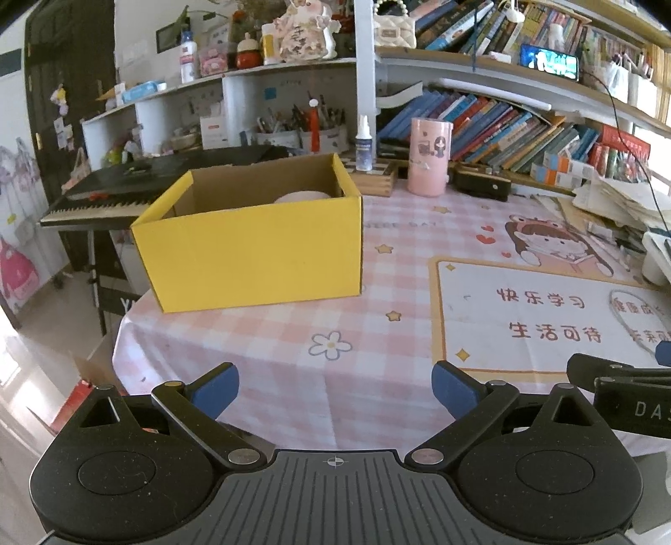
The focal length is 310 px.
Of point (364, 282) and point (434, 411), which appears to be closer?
point (434, 411)

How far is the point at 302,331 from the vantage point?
0.30m

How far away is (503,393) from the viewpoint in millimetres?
84

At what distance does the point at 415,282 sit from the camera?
1.202 ft

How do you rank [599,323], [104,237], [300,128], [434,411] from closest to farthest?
[434,411]
[599,323]
[300,128]
[104,237]

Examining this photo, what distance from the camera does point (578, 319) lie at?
0.979 ft

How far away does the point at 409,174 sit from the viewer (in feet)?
2.00

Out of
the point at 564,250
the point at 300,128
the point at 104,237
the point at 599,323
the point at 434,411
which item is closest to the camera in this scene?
the point at 434,411

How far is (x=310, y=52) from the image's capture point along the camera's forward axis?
1.843 ft

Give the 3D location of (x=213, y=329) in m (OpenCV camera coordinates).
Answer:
(-0.129, 0.042, 0.308)

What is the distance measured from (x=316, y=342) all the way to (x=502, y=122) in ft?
2.37

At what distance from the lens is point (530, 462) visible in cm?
5.0

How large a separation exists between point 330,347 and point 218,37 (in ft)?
3.58

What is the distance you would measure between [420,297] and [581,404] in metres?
0.28

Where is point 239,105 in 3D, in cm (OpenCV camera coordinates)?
(-29.7, -55.7, 79.5)

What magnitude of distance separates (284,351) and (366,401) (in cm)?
8.8

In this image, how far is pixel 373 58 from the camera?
554 millimetres

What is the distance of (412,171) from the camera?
0.60 metres

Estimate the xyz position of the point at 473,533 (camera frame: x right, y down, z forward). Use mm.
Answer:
(23, 41, 37)

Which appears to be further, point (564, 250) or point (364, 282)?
point (564, 250)

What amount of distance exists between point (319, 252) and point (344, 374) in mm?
120

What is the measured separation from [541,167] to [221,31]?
3.501ft
